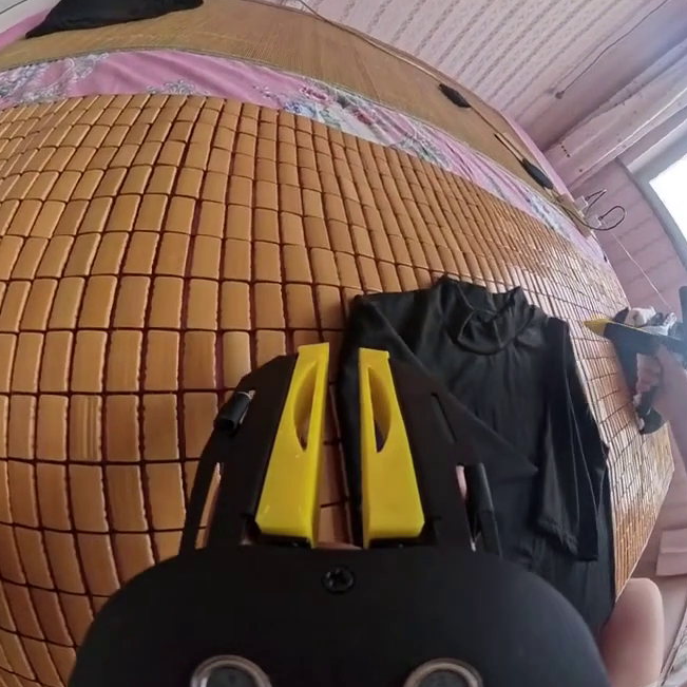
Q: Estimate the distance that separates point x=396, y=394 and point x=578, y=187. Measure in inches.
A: 84.2 in
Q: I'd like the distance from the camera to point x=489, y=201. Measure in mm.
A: 495 mm
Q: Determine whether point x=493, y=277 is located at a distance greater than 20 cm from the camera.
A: Yes
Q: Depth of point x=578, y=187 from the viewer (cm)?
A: 133.0 cm
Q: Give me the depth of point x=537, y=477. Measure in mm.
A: 277 mm
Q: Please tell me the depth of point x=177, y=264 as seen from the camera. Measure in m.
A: 0.197 m
